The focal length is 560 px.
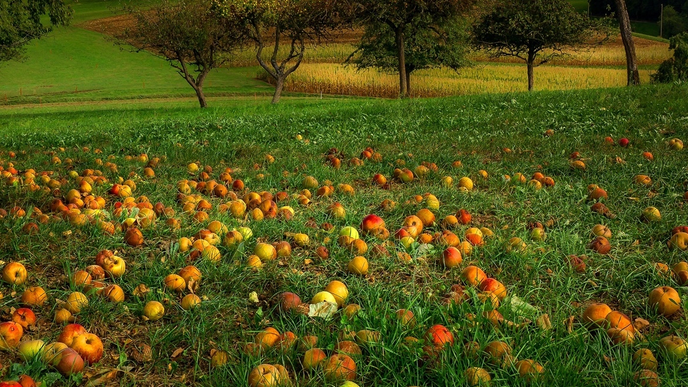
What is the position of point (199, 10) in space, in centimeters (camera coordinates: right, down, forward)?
(-654, -823, 2430)

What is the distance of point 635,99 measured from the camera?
11.1 meters

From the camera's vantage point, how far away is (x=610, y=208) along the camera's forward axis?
448 centimetres

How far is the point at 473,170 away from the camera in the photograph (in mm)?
5803

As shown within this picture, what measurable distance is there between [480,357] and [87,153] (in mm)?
6473

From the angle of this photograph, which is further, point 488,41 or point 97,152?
point 488,41

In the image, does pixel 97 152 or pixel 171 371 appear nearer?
pixel 171 371

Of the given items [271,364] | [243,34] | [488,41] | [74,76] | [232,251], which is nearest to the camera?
[271,364]

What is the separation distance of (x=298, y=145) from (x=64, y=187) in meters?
3.27

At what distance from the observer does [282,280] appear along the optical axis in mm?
3154

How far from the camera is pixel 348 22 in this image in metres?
23.7

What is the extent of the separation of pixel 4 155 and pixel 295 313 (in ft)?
21.3

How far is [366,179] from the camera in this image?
225 inches

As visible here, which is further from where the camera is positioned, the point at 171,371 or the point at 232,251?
the point at 232,251

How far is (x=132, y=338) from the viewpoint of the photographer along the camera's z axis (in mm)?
2685

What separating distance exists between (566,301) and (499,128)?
597 centimetres

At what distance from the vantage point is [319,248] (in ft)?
11.3

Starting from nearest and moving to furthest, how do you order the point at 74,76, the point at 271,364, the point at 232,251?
the point at 271,364 → the point at 232,251 → the point at 74,76

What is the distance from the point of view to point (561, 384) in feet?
7.40

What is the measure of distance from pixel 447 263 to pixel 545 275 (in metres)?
0.53

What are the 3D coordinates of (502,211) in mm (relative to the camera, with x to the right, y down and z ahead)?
(1195, 124, 4426)

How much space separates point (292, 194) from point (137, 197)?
4.49 ft

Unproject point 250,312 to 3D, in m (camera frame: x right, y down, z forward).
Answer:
(-0.48, 0.60, 2.90)
